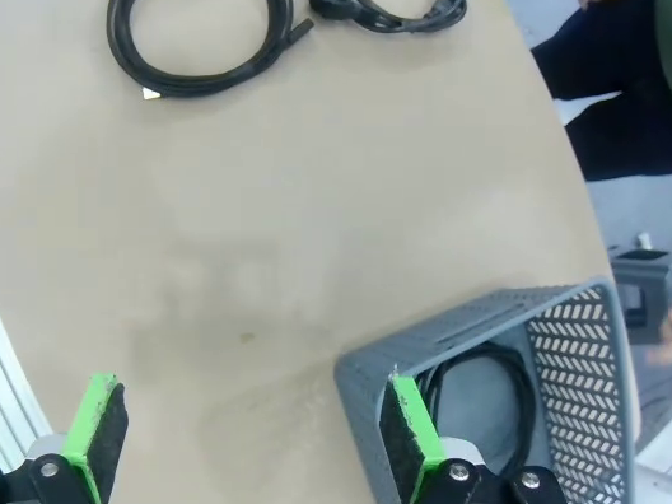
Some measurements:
1. Which of these two is further from the camera: the point at [208, 234], the point at [465, 40]?
[1] the point at [208, 234]
[2] the point at [465, 40]
[2]
2. Which of these two is further from the camera: the point at [598, 47], the point at [363, 485]?
[1] the point at [598, 47]
[2] the point at [363, 485]
[1]
3. Can you tell how far the point at [71, 79] is from the camera?
[1] 0.34 metres
[2] 0.18 metres
[1]
